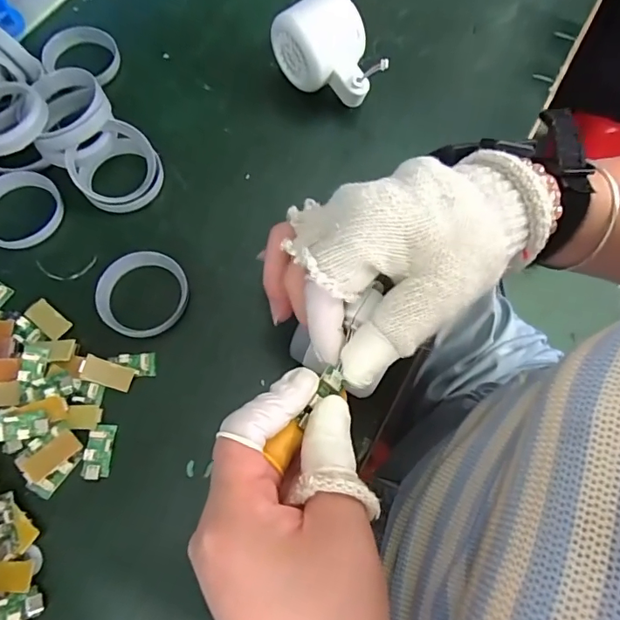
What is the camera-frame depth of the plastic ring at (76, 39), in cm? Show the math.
Edge pixels: (41, 55), (120, 55)
Real size across the view ≈ 6.6 cm
Size in the image = 120 − 41 = 79 px
Focal length ≈ 490 px
Distance from the camera = focal length × real size ÷ size in the image = 490 × 6.6 ÷ 79 = 40.9 cm
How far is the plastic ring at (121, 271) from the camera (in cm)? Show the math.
Edge pixels: (94, 294), (189, 294)
Real size across the view ≈ 6.4 cm
Size in the image = 189 − 94 = 95 px
Distance from the camera = focal length × real size ÷ size in the image = 490 × 6.4 ÷ 95 = 33.0 cm
